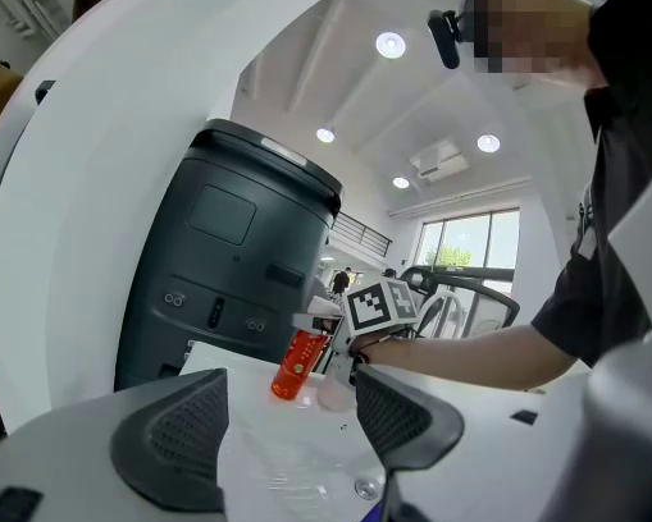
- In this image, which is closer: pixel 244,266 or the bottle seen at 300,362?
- The nearer one is the bottle seen at 300,362.
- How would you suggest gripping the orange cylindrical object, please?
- Gently, around its sides
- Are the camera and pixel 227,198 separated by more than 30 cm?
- Yes
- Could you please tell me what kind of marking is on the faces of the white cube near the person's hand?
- Black-and-white square marker pattern
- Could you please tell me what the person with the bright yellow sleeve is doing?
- The sleeve is actually black, and the person is reaching toward the items by the white cube.
